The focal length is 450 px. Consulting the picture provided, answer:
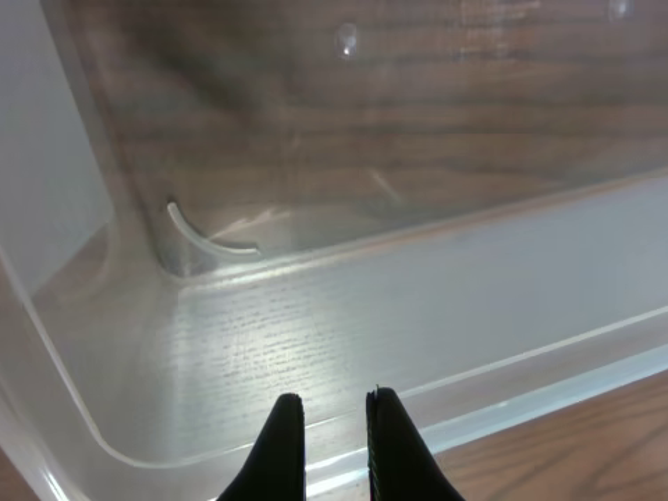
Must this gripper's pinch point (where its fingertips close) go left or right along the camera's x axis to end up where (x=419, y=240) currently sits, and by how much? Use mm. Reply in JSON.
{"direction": "right", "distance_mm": 34}

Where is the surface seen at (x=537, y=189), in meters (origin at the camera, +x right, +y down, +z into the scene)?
(0.095, -0.028, 0.204)

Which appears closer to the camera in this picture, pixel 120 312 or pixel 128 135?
pixel 128 135

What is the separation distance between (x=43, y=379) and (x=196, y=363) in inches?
2.21

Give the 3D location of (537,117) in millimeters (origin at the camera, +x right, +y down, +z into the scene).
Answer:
(89, -58, 191)

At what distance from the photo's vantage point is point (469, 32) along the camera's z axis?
171 mm

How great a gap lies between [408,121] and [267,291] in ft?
0.292

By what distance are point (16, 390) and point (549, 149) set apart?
0.241m

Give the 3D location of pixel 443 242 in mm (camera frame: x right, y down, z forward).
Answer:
(49, -3, 202)

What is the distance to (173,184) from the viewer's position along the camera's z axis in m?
0.165

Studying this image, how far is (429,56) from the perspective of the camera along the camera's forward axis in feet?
0.561

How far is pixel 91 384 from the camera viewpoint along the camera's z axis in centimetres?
18.5

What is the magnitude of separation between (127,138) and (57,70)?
2.8 cm

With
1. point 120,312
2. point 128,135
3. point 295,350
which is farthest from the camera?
point 295,350

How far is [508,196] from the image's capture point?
20.2 centimetres

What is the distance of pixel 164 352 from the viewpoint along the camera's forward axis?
188 mm

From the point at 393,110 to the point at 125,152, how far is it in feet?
0.321

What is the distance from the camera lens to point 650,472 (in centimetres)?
31.3

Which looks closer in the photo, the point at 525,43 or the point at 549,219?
the point at 525,43

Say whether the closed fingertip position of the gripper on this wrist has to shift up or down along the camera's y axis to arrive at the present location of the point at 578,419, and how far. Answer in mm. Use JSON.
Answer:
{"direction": "down", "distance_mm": 71}

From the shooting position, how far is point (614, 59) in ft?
0.626

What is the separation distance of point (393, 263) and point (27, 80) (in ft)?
0.479

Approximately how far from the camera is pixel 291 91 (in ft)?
0.537

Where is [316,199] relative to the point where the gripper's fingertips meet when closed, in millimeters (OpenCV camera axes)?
(-11, -54, 85)

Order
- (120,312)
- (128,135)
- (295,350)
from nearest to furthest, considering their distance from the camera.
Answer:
(128,135) < (120,312) < (295,350)

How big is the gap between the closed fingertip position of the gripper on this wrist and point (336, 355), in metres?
0.108
